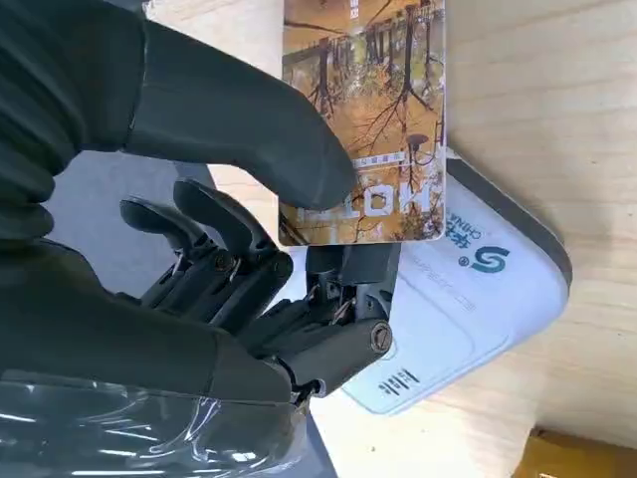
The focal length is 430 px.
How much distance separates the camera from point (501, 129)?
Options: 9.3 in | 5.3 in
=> 5.3 in
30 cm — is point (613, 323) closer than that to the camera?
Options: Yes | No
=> Yes
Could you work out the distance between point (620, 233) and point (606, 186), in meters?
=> 0.017 m.
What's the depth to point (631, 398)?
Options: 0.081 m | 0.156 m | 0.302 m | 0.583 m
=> 0.156 m
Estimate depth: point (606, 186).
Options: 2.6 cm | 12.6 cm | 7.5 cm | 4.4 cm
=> 12.6 cm
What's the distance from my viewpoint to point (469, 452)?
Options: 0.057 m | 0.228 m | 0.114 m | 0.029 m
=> 0.228 m
